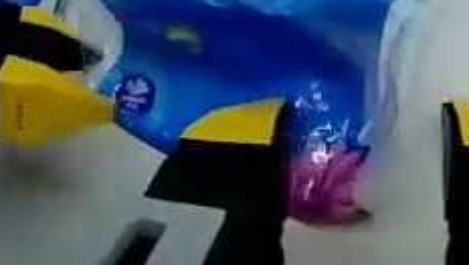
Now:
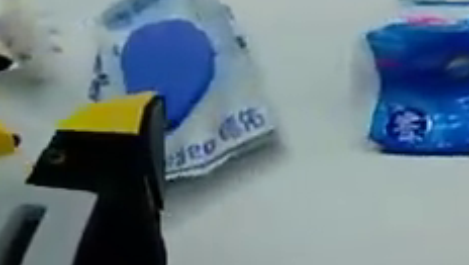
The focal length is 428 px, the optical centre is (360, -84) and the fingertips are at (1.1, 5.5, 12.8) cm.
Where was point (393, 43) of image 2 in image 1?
out of view
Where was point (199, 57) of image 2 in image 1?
out of view
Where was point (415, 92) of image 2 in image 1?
[148, 57]
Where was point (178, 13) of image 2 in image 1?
out of view
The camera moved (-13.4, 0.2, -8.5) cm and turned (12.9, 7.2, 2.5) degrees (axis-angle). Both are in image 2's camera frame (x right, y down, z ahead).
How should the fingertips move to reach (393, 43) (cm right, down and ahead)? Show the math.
Match in image 1: out of view, so can't triangulate
Depth by eye ~ 21.0 cm
Right of the camera ~ 1.7 cm
Down from the camera ~ 6.4 cm
Offset = (right, down, depth) - fingertips = (1.7, 6.4, 21.0) - (1.1, 5.5, 12.8) = (0.6, 0.9, 8.2) cm
Between the fingers? no
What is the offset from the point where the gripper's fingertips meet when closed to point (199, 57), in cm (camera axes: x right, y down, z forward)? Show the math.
Match in image 1: out of view, so can't triangulate
Depth by eye ~ 26.9 cm
Right of the camera ~ -11.1 cm
Down from the camera ~ 9.7 cm
Offset = (right, down, depth) - fingertips = (-11.1, 9.7, 26.9) - (1.1, 5.5, 12.8) = (-12.2, 4.2, 14.1) cm
Between the fingers? no
